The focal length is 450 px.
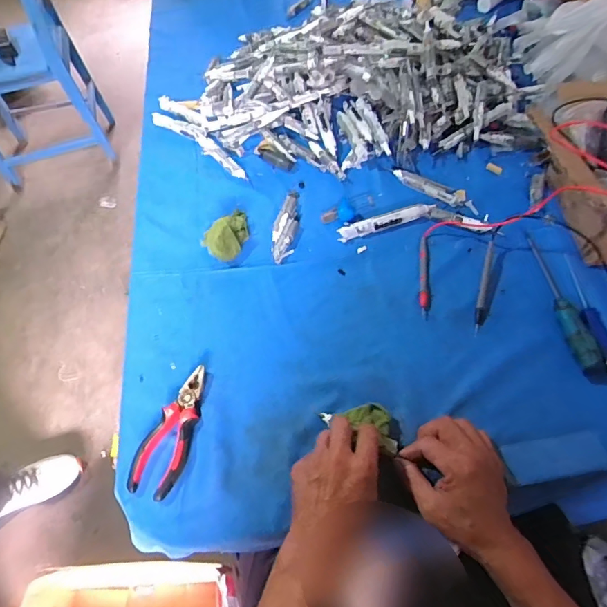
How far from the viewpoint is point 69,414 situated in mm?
1234

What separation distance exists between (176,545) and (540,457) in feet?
1.34

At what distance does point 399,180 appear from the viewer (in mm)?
747

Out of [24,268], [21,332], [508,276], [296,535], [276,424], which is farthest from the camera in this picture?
[24,268]

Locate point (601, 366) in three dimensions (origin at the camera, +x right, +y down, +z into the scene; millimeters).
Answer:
(343, 72, 520)

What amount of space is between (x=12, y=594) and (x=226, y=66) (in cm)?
124.3

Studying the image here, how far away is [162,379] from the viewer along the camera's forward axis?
58.0cm

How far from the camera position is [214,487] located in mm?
503

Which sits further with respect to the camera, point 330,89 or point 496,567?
point 330,89

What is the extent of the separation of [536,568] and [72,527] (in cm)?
105.7

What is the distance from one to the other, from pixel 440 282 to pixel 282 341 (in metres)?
0.23

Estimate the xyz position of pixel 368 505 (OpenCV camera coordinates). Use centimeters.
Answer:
(5.9, 18.4, 41.2)

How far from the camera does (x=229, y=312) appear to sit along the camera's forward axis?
0.64m

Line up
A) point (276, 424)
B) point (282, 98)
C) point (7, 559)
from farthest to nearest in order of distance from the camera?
1. point (7, 559)
2. point (282, 98)
3. point (276, 424)

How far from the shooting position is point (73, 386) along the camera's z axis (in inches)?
50.13

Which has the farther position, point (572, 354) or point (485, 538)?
point (572, 354)

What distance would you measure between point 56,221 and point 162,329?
1313 millimetres

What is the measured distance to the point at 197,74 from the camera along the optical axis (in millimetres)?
983

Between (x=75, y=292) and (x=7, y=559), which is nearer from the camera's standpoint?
(x=7, y=559)

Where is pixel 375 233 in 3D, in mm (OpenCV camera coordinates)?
(109, -107, 688)

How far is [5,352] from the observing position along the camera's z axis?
4.244 ft

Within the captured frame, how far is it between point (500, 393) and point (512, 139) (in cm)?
45.4

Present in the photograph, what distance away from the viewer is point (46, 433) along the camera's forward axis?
3.925 feet
